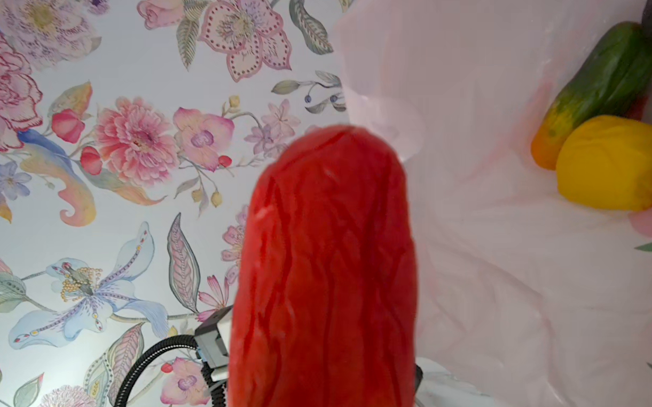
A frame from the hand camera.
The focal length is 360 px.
Guess how far the lemon near x=618, y=164 is from the lens. Roughly is fine. 11 inches.
How far is the surface at x=164, y=400 from where the picture was taken? Roughly is fine. 24 inches.
Let me know whether the surface at x=339, y=399 is farther from the camera than 3.2 inches. (Y/N) N.
Need depth of the surface at x=109, y=336 from the camera. Roughly is fine. 23 inches.
Quick one: depth of the surface at x=133, y=6? Roughly is fine. 23 inches.
Give an estimate of the distance between the surface at x=97, y=298 and the surface at x=291, y=221. Roughly is fine. 25 inches.
What depth would a depth sensor at the camera report for the surface at x=97, y=298? Roughly is fine. 23 inches.
Let me know the depth of the surface at x=249, y=169. Roughly is fine. 25 inches.
